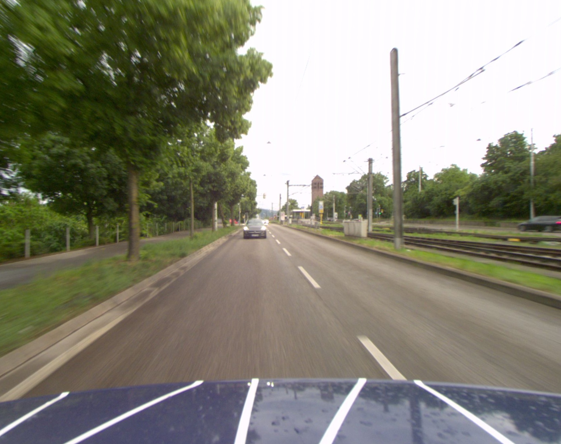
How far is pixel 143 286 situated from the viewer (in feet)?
22.1

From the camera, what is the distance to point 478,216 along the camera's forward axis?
46.8 metres

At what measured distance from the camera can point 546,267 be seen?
35.6 ft

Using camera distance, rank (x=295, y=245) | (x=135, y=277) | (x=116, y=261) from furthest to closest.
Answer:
(x=295, y=245), (x=116, y=261), (x=135, y=277)

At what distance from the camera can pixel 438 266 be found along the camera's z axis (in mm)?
9260

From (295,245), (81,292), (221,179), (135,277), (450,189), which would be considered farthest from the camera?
(450,189)

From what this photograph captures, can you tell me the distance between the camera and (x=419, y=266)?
962 centimetres

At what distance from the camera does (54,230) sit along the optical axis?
3059 cm

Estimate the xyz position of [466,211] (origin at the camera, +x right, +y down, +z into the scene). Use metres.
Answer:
(27.48, -1.50, 49.86)

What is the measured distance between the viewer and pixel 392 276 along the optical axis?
28.9 feet

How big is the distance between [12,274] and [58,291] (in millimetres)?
3713

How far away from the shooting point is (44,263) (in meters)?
10.7

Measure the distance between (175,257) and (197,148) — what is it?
384 inches

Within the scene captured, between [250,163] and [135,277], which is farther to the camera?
[250,163]

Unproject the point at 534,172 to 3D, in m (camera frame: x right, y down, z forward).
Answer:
(27.77, -5.51, 37.44)

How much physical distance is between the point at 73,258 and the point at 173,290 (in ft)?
23.8

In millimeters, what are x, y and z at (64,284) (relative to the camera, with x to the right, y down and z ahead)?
(-5114, 1480, 7076)

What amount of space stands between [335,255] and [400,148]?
4.93 meters

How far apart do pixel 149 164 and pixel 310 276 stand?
19.4 ft

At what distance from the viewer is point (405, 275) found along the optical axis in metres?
8.84

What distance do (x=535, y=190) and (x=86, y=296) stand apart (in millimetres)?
44098

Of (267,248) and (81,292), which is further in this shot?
(267,248)
